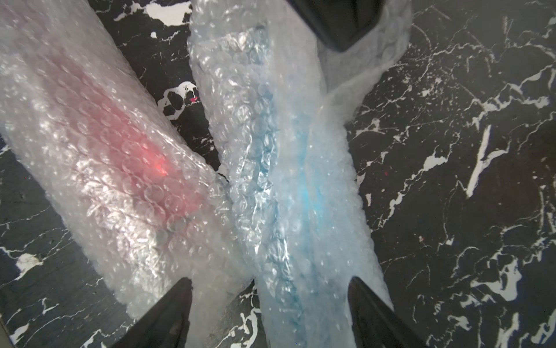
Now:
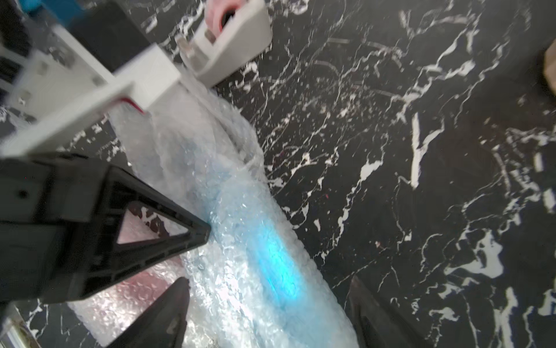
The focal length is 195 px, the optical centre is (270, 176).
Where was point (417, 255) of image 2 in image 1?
[452, 261]
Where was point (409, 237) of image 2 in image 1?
[450, 242]
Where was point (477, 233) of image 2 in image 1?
[507, 258]
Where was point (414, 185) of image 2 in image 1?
[469, 194]
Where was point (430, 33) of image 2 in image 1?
[523, 52]
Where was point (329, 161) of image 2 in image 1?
[398, 137]
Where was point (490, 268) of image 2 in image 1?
[508, 292]
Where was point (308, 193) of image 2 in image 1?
[368, 163]
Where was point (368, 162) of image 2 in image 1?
[434, 154]
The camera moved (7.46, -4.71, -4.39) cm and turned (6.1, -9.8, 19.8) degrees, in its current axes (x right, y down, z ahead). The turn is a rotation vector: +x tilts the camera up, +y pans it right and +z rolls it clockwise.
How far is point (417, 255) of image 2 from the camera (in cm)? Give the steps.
In image 1: (452, 261)
Lens distortion: small
With the camera's turn undone = (452, 261) rotated by (-6.1, 9.8, -19.8) degrees = (567, 216)
Disparity in x = 567 − 417 = 150 px
Pixels from centre = 567 − 270 = 297 px
Depth = (focal length × move right − pixels from centre × move ahead) / disparity = (195 × 7.46 − 297 × (-4.39)) / 150 = (1454.7 − (-1303.83)) / 150 = 2758.53 / 150 = 18.4 cm
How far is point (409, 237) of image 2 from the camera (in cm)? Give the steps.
In image 1: (450, 242)
Lens distortion: small
With the camera's turn undone = (450, 242) rotated by (-6.1, 9.8, -19.8) degrees = (551, 194)
Disparity in x = 551 − 409 = 142 px
Pixels from centre = 551 − 270 = 281 px
Depth = (focal length × move right − pixels from centre × move ahead) / disparity = (195 × 7.46 − 281 × (-4.39)) / 142 = (1454.7 − (-1233.59)) / 142 = 2688.29 / 142 = 18.9 cm
